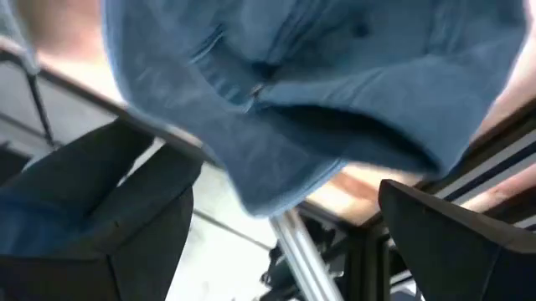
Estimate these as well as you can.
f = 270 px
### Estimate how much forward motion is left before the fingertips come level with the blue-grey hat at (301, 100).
3.3cm.

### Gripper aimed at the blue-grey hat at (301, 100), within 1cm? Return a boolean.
False

